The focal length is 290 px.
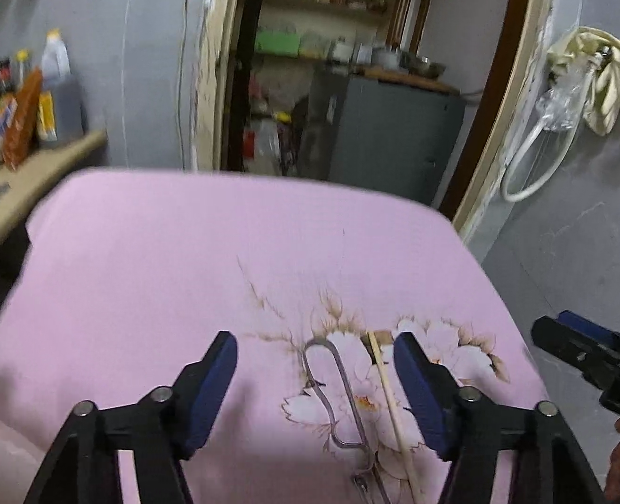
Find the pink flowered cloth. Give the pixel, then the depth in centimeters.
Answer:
[170,274], 22.1 centimeters

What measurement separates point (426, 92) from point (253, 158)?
0.92 m

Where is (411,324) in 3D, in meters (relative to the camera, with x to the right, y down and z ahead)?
(0.085, 0.061, 0.228)

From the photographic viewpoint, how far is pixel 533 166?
1.952 feet

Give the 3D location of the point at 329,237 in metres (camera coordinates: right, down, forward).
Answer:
(0.019, -0.015, 0.289)

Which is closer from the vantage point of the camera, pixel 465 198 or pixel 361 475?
pixel 361 475

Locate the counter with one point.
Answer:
(14, 184)

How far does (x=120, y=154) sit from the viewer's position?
0.52m

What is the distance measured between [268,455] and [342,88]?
3.226 ft

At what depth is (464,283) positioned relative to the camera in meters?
0.27

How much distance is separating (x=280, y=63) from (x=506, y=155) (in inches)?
58.22

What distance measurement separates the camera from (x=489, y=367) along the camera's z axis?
0.20 metres

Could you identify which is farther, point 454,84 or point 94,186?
point 454,84

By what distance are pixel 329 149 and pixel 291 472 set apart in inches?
39.64

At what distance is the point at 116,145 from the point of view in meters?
0.50

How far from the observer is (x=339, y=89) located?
88.6 cm

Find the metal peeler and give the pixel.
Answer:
(344, 410)

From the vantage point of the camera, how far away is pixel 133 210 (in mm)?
245

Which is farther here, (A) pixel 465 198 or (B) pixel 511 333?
(A) pixel 465 198

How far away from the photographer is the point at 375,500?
115 millimetres

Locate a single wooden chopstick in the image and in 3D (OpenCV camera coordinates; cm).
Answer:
[393,415], at (5.5, 10.7, 16.3)
